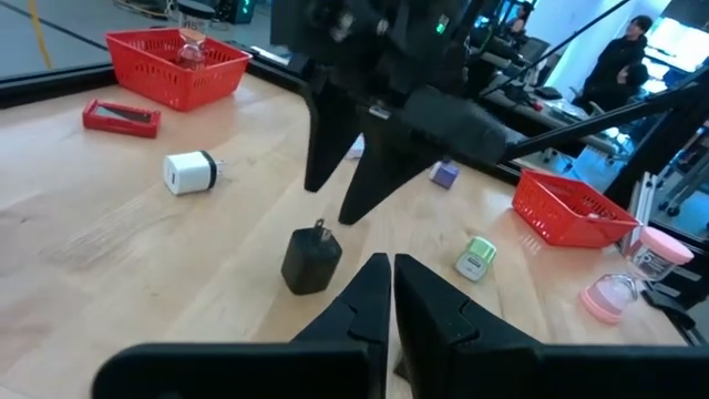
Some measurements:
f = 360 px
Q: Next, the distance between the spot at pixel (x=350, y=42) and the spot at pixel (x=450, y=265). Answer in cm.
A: 24.5 centimeters
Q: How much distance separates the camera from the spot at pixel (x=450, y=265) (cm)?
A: Looks like 35.9 centimeters.
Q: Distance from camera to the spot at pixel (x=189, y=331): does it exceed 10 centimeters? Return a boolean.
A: True
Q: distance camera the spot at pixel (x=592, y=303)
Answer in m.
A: I'd estimate 0.375 meters.
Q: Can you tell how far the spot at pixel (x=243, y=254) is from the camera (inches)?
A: The camera is 10.9 inches from the spot at pixel (x=243, y=254).
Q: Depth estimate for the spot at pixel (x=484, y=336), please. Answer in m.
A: Roughly 0.060 meters.
